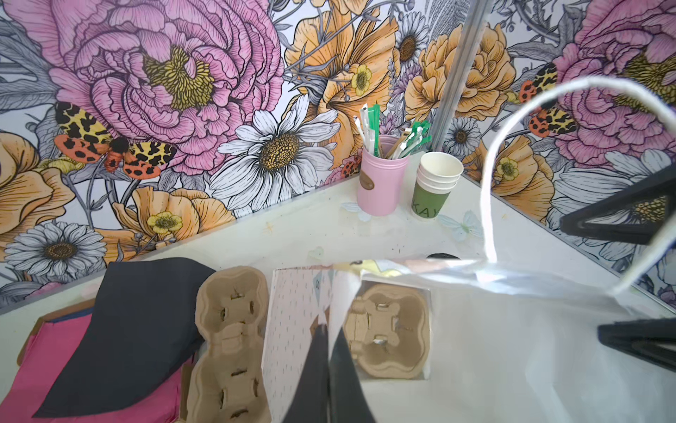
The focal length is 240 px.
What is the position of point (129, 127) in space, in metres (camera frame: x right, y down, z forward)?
(-0.334, -0.118, 0.396)

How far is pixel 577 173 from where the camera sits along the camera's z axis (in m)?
0.562

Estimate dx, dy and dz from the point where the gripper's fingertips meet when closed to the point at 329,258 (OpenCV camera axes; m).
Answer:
(0.000, 0.059, 0.417)

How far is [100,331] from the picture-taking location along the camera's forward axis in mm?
360

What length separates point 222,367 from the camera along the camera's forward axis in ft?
1.103

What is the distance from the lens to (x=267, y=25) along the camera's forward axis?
416 millimetres

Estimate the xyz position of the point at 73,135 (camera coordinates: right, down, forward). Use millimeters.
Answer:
(-396, -98, 366)

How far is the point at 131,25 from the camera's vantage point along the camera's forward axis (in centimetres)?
33.4

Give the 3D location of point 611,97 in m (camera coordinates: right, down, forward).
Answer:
(0.571, -0.201, 0.481)

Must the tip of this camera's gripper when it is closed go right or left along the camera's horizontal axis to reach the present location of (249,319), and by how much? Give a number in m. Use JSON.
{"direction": "left", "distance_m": 0.131}

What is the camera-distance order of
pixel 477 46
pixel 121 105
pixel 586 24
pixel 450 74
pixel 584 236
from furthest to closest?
1. pixel 450 74
2. pixel 477 46
3. pixel 586 24
4. pixel 121 105
5. pixel 584 236

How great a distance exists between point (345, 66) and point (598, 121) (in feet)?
1.816

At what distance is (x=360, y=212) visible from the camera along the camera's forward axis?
608 millimetres

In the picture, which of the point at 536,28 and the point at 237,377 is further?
the point at 536,28

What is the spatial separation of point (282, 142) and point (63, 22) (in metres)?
0.353

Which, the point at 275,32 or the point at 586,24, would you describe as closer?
the point at 275,32

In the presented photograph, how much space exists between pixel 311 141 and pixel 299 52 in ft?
0.606

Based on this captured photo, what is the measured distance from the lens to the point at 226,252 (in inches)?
20.33

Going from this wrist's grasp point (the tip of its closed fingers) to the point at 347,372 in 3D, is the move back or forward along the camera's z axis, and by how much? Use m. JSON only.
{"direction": "back", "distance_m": 0.025}

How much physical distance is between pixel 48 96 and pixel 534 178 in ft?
3.280

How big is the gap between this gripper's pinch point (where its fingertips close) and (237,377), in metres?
0.331

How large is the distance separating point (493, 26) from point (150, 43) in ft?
2.511

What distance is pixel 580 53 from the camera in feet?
1.631

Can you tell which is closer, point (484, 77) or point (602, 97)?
point (602, 97)

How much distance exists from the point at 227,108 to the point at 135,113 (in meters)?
0.144

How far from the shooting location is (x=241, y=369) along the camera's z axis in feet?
1.132

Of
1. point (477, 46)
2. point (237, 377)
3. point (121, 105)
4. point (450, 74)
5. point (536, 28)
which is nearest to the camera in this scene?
point (237, 377)
